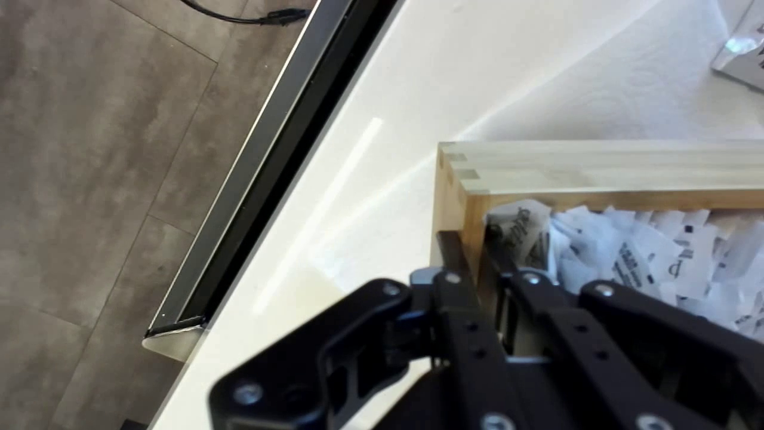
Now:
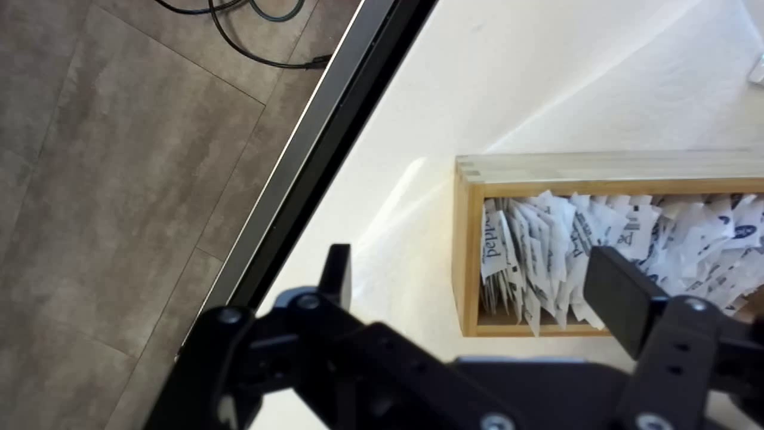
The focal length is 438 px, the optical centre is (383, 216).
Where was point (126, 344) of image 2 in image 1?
[78, 315]
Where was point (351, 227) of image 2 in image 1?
[327, 210]
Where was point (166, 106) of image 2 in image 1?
[106, 63]
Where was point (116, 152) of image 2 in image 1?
[52, 113]
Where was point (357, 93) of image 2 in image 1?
[329, 68]
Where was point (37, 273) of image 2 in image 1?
out of view
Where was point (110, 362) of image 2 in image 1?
[62, 334]
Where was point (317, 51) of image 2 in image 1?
[272, 4]
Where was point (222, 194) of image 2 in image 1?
[175, 158]
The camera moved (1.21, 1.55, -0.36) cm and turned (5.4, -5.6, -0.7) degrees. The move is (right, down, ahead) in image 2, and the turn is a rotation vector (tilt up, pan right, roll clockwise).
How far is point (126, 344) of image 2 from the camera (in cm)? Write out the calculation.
Match in image 1: (78, 315)
Lens distortion: small
Corrected for the turn = (78, 315) rotated by (-5.4, 5.6, 0.7) degrees = (130, 349)
Shift in y = 349 − 344 = 5 px, too small to triangulate
Estimated depth ≈ 136.2 cm
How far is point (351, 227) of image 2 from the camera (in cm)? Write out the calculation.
Match in image 1: (327, 210)
Lens distortion: small
Corrected for the turn = (327, 210) rotated by (-5.4, 5.6, 0.7) degrees = (370, 251)
Shift in y = 251 − 227 = 24 px
Pixels from centre = 251 − 216 = 35 px
Depth = (focal length × move down − pixels from centre × move ahead) ÷ shift = (438 × 1.55 − 35 × (-0.36)) ÷ 24 = (678.9 − (-12.6)) ÷ 24 = 691.5 ÷ 24 = 28.8 cm
